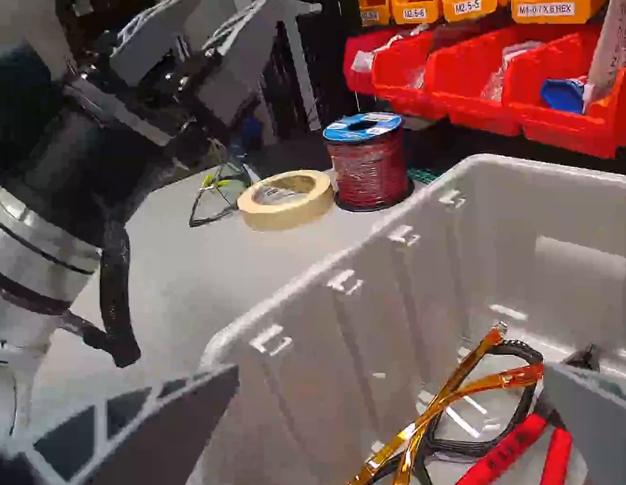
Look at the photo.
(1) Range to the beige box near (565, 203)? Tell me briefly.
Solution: The camera is 233 mm from the beige box near (565, 203).
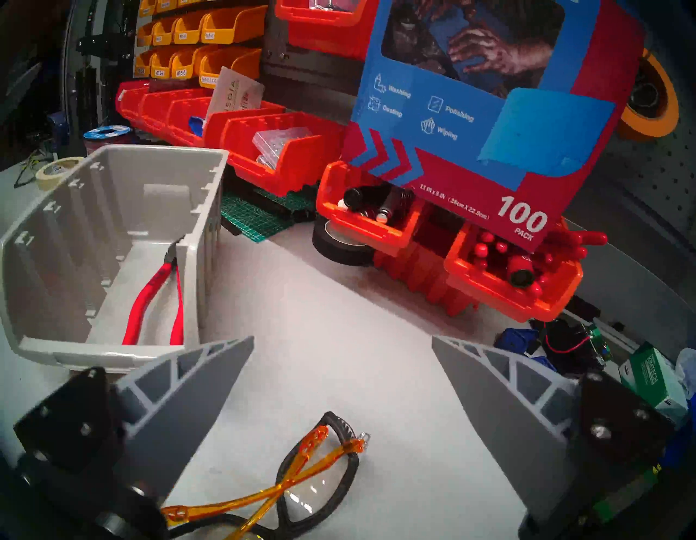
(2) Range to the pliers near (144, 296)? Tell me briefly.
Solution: The camera is 218 mm from the pliers near (144, 296).
